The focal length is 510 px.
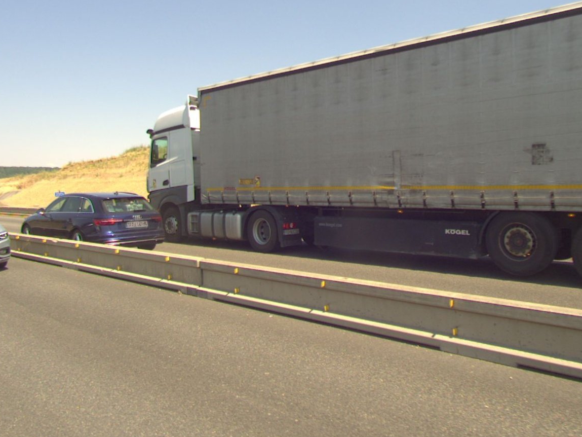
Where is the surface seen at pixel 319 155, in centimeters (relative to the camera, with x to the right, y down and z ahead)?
(59, -124, 1025)

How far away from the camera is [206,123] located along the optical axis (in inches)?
503

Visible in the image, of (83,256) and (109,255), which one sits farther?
(83,256)

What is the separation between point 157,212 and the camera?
10700 millimetres

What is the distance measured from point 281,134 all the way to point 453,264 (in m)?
4.45

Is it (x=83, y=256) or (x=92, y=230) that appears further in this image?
(x=92, y=230)

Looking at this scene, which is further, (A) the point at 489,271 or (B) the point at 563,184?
(A) the point at 489,271

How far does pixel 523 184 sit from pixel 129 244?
722cm

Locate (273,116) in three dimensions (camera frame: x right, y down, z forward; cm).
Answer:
(-37, -216, 1100)

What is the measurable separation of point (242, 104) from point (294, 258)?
12.2ft

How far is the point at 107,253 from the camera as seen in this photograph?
8750 millimetres

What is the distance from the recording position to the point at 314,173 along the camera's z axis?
10.4 meters

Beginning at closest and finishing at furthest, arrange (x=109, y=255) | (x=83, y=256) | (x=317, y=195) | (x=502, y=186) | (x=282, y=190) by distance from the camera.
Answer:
(x=502, y=186)
(x=109, y=255)
(x=83, y=256)
(x=317, y=195)
(x=282, y=190)

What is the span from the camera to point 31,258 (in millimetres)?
11027

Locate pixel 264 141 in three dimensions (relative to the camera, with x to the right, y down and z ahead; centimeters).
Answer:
(-59, -168, 1127)

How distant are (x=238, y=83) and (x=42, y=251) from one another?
5.50 m

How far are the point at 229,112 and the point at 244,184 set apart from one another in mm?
1781

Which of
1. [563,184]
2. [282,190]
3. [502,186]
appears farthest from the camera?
[282,190]

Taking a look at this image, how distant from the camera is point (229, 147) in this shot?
12092 millimetres

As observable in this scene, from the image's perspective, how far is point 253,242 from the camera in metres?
11.8

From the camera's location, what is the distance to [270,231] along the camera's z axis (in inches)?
450

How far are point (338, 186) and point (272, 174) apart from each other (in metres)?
1.88

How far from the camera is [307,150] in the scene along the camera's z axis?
10461mm
